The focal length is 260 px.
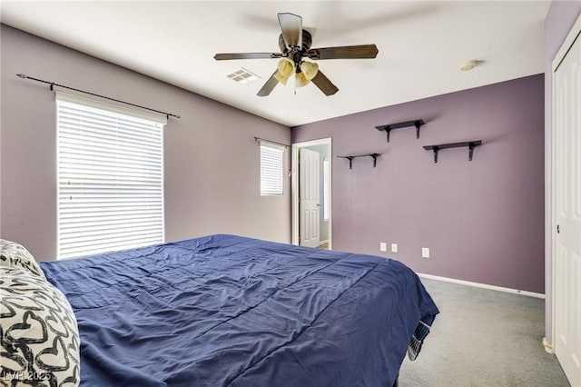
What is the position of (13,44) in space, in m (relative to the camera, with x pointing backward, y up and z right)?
(-2.04, 1.19, -2.21)

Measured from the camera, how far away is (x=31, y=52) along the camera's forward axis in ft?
6.98

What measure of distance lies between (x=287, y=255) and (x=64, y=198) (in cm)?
210

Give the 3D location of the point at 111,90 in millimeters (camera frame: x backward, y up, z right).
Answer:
(-2594, 1043, -1815)

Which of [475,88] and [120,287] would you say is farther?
[475,88]

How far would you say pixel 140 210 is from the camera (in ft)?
9.37

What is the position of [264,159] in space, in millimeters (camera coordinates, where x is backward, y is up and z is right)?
(-4504, 598, -455)

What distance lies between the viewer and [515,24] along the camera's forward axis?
2.03 metres

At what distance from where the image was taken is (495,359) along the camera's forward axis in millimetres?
1782

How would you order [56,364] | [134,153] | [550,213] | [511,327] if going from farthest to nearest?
[134,153], [511,327], [550,213], [56,364]

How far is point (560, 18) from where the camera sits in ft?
5.36

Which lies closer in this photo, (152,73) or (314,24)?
(314,24)

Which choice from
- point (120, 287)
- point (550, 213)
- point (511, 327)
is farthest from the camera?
point (511, 327)

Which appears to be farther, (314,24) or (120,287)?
(314,24)

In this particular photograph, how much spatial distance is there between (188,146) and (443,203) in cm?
343

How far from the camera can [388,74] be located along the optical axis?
2848mm

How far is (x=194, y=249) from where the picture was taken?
2.06 meters

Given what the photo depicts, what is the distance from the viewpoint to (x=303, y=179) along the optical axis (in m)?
5.16

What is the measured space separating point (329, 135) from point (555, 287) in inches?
136

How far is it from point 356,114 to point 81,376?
14.1 feet

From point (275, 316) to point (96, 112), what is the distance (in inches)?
107

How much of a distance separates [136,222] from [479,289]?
4.07 metres

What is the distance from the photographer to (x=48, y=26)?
2037 millimetres
